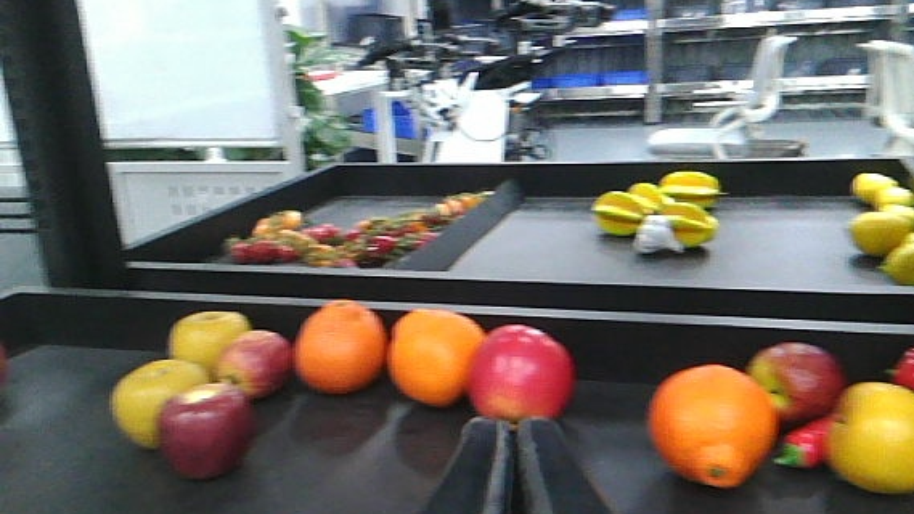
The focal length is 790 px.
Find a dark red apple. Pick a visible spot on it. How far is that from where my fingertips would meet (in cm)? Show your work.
Where the fingertips would meet: pixel (510, 478), depth ≈ 12.0 cm
Dark red apple: pixel (522, 370), depth ≈ 69.0 cm
Ahead = object depth − fingertip depth = 69.0 − 12.0 = 57.0 cm
Right of the fingertips ≈ 1.1 cm
Down from the fingertips ≈ 4.8 cm
Distance = √(ahead² + right² + down²) = √(57.0² + 1.1² + 4.8²) = 57.2 cm
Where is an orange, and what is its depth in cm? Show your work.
Position in the image: (712, 416)
Edge pixels: (655, 395), (768, 452)
Size in pixels = √((768 − 655)² + (452 − 395)²) = 127 px
Physical size ≈ 9.4 cm
Distance from the camera = focal length × physical size ÷ size in pixels = 790 × 9.4 ÷ 127 = 58.5 cm
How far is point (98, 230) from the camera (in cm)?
102.7
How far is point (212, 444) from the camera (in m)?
0.661
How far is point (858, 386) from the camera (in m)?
0.613
